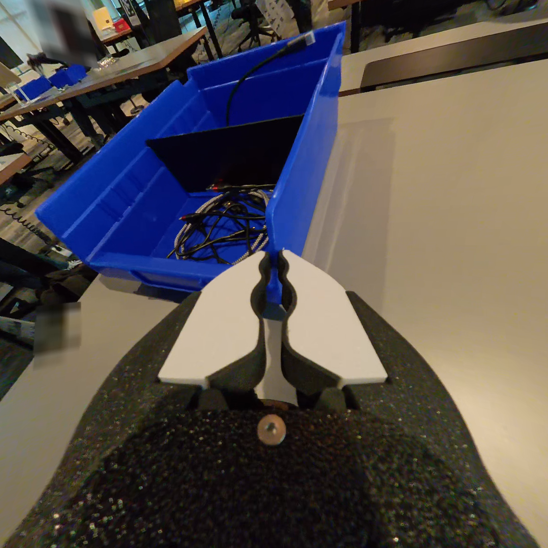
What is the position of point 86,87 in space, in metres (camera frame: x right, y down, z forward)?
(-1.497, -1.488, 1.837)

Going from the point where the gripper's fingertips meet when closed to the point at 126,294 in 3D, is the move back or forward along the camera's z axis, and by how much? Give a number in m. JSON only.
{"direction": "forward", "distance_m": 0.113}

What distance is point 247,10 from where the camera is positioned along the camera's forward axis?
3.151 meters

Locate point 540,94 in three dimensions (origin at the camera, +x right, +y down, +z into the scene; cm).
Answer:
(28.8, -19.5, 24.9)

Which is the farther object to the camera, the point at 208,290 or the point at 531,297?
the point at 531,297

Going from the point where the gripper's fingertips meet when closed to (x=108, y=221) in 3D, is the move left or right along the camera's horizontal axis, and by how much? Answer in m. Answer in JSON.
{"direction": "left", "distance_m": 0.170}

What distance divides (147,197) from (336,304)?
26.7 cm

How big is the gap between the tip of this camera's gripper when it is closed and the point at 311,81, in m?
0.269

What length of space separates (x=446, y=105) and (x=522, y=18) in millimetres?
247

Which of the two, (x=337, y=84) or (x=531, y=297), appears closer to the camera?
(x=531, y=297)

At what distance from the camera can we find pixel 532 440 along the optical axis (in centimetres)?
11.6

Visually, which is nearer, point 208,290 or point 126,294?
point 208,290

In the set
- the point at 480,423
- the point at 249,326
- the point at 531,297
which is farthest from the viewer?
the point at 531,297

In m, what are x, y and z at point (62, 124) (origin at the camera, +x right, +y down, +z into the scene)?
(-3.563, -2.529, 3.876)

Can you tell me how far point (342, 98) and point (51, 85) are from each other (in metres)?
3.542

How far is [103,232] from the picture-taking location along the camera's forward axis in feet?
0.762

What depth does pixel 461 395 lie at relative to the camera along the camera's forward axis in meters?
0.133

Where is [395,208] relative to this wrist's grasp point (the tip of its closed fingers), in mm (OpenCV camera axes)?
(116, -53, 76)

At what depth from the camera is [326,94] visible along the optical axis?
0.195 m

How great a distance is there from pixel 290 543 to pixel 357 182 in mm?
276

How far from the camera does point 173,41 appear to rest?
6.183 ft

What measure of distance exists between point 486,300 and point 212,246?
0.768ft

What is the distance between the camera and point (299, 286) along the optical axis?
0.326 feet

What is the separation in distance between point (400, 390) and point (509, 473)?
0.379ft

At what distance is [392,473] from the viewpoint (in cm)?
4.4

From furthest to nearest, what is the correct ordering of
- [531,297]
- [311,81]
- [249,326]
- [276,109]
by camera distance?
[276,109], [311,81], [531,297], [249,326]

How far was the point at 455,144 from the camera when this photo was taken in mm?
244
